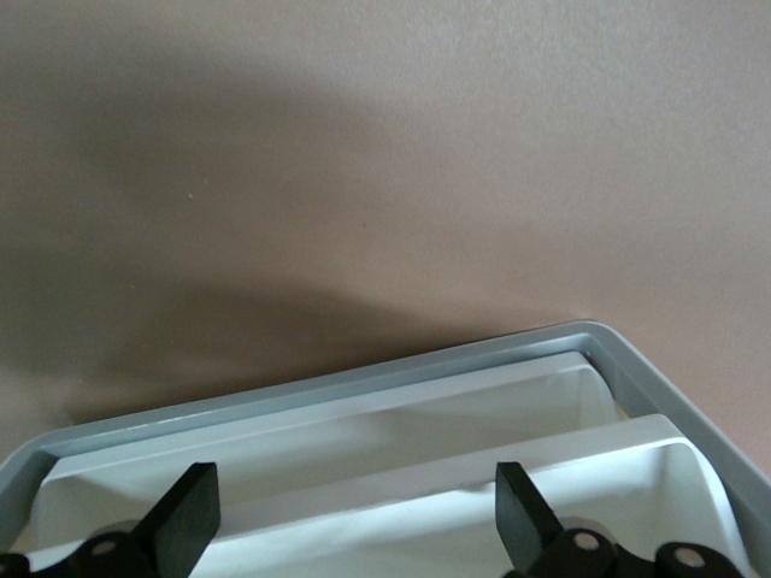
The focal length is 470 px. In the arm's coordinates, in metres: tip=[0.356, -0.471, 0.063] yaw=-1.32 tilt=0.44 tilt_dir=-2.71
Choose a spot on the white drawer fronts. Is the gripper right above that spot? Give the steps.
White drawer fronts: at (362, 423)
Where the gripper would land: (359, 470)
Gap right in the image ≈ 0.002 m
Gap up in the image ≈ -0.013 m, after correcting for the viewing angle (in raw pixels, the point is above the landing spot)
Image right, in the arm's axes = (cos(yaw), sin(yaw)) = (cos(-1.32), sin(-1.32)) = (0.248, -0.969)
Image up, in the arm's axes = (-sin(yaw), cos(yaw)) = (0.969, 0.248)
Move = gap right × image right + gap up × image up = 0.002 × (0.248, -0.969) + (-0.013) × (0.969, 0.248) = (-0.012, -0.005) m
New position = tip + move = (0.356, -0.471) + (-0.012, -0.005) = (0.344, -0.476) m
Length of the move = √((-0.012)² + (-0.005)²) = 0.013 m
Lined up (within 0.02 m)? 0.013 < 0.02, so yes
